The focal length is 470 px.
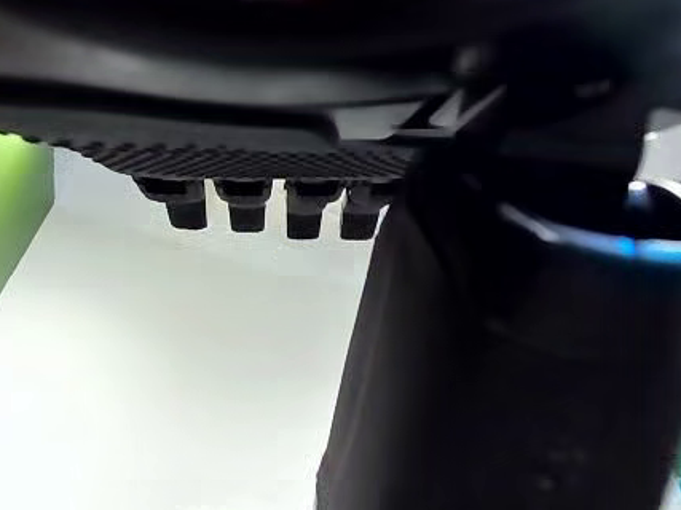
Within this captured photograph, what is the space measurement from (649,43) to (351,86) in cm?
2.9

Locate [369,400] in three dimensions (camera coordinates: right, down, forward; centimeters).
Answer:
(0.4, 2.1, 6.8)

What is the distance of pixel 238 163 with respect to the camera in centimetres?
7.2

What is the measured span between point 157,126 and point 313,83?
1.9 cm

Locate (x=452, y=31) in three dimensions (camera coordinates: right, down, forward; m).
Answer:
(0.010, -0.021, 0.046)

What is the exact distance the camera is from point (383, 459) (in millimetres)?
66

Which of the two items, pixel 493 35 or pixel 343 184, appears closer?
pixel 493 35

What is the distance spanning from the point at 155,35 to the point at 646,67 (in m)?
0.05

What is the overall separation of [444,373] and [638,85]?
3.7 cm

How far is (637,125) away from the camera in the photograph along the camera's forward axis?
5.6 cm

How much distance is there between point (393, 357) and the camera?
6.4 cm

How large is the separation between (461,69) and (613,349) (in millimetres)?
34

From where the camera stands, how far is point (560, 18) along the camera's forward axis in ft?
0.15

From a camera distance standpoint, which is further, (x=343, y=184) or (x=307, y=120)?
(x=343, y=184)

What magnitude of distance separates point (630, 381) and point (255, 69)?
5.2 cm

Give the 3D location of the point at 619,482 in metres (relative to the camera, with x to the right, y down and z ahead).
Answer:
(0.032, 0.026, 0.057)

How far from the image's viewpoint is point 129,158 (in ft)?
0.23

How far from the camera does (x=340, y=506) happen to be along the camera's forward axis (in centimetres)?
7.7

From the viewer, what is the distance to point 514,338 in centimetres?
5.5

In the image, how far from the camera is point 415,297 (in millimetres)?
62
